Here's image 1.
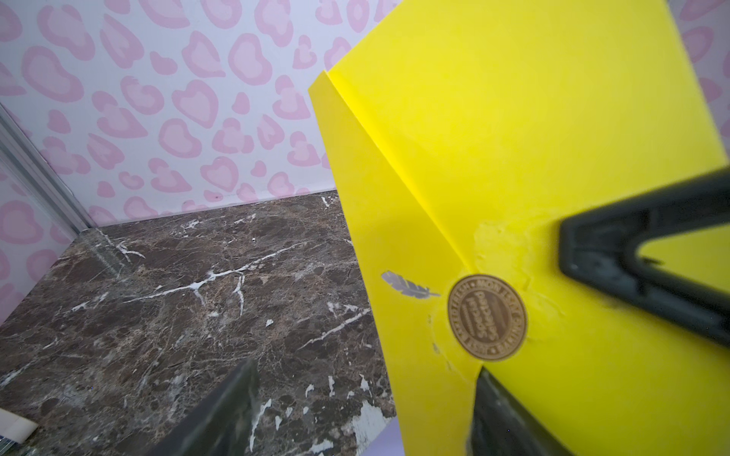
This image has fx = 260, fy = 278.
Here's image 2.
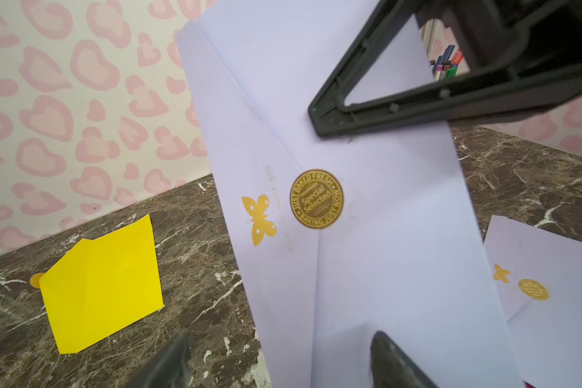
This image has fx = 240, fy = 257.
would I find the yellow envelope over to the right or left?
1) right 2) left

2

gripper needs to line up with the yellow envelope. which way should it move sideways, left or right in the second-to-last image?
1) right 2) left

1

